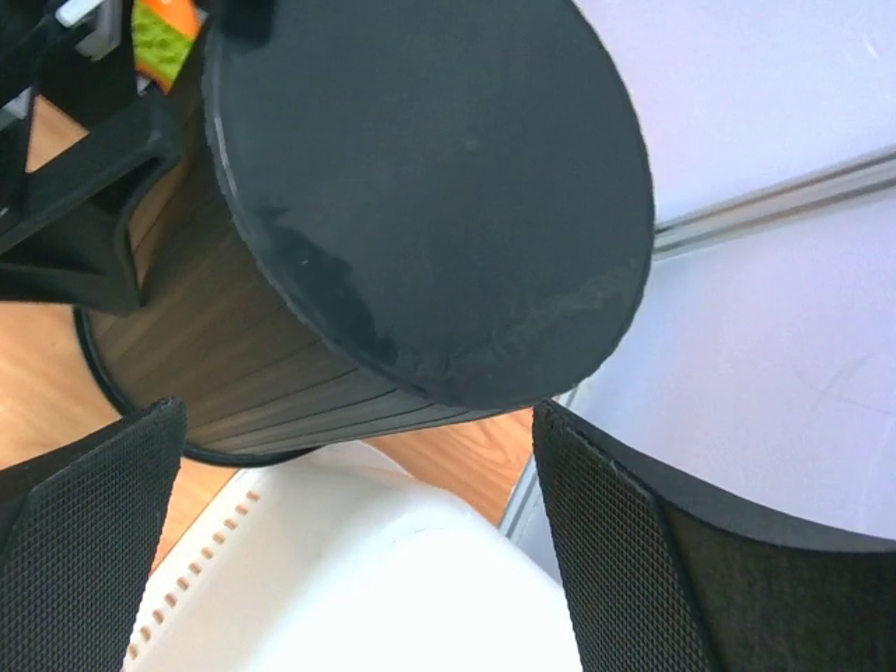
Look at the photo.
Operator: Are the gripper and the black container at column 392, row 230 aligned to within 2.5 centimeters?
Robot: Yes
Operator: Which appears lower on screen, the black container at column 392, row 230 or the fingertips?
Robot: The fingertips
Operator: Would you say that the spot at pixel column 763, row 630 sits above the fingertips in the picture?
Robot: No
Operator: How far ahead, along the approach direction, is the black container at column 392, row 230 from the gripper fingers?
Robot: 6.0 centimeters
